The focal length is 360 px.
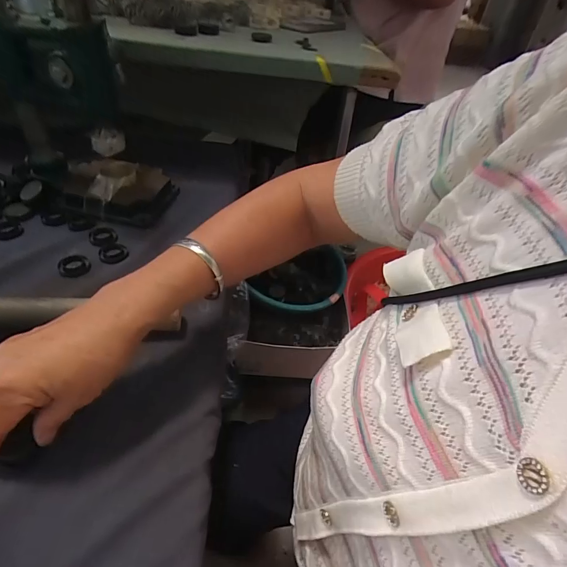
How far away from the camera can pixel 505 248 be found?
17.3cm

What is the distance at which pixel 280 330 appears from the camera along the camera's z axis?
790 mm

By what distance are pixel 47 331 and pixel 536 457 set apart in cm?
27.7

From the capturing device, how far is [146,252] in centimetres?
45.9

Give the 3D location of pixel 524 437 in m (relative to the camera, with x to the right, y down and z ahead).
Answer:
(0.092, 0.059, 0.138)

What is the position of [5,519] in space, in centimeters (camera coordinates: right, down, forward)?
(-18.8, 16.0, 24.6)

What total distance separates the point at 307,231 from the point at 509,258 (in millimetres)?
206

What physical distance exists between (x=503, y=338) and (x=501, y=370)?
0.014 metres

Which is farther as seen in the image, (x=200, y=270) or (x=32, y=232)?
(x=32, y=232)

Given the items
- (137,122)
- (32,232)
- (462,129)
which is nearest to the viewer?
(462,129)

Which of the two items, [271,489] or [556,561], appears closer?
[556,561]

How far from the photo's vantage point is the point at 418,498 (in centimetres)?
18.1

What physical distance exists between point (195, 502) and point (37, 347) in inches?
6.20

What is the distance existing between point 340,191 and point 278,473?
0.281m

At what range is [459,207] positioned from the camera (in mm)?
205

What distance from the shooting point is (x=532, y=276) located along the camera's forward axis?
6.13 inches

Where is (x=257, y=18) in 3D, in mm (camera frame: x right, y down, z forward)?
(-52, -528, 722)

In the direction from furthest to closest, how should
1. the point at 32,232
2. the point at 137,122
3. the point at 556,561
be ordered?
the point at 137,122, the point at 32,232, the point at 556,561

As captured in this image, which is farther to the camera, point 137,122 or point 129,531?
point 137,122

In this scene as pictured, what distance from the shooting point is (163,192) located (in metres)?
0.541

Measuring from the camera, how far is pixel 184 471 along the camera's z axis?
279 millimetres

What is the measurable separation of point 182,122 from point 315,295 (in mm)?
444

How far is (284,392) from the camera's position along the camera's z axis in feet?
3.197
